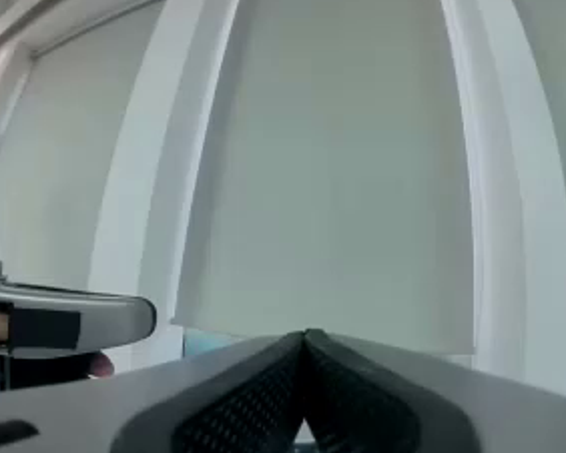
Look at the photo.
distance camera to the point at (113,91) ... 112 cm.
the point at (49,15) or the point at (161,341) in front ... The point at (161,341).
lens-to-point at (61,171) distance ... 115 cm.
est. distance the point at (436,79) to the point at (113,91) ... 123 cm.
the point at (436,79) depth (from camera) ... 67 cm.
